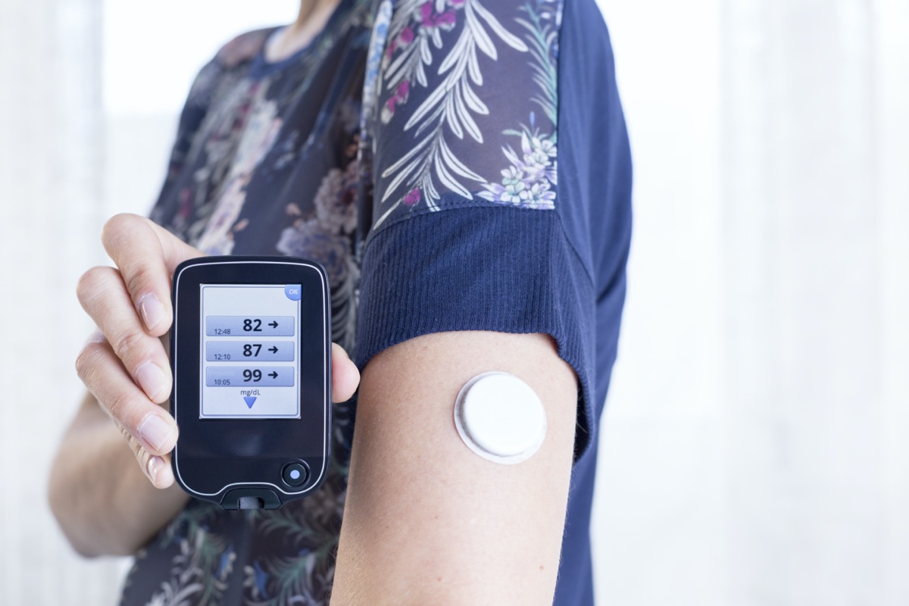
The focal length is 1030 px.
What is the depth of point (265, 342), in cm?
40.1
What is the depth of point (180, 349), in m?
0.399
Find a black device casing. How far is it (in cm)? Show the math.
Position in the image: (250, 442)
Edges: (248, 505), (254, 256)
Span in the image = sqrt((254 - 248)**2 + (505 - 256)**2) = 249 px
True span ~ 9.7 cm
Distance from the camera = focal length * true span / span in the image = 1030 * 9.7 / 249 = 40.1 cm
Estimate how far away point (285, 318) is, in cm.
40.0
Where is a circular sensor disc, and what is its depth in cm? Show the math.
Position in the image: (500, 418)
Edges: (464, 385), (535, 451)
Span in the image = sqrt((535 - 464)**2 + (451 - 385)**2) = 97 px
True span ~ 3.4 cm
Distance from the camera = focal length * true span / span in the image = 1030 * 3.4 / 97 = 36.1 cm
